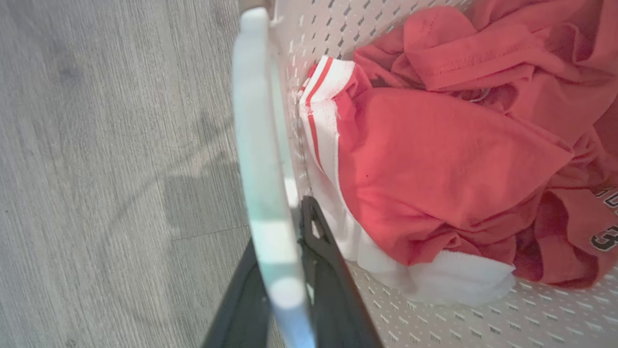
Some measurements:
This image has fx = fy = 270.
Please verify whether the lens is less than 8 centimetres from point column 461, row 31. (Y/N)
N
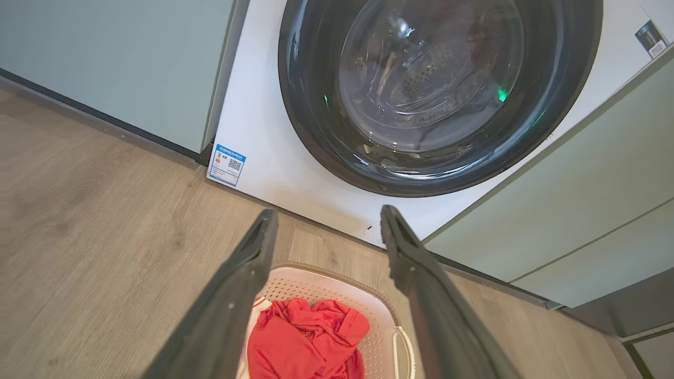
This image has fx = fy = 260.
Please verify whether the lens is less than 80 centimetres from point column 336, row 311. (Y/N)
Y
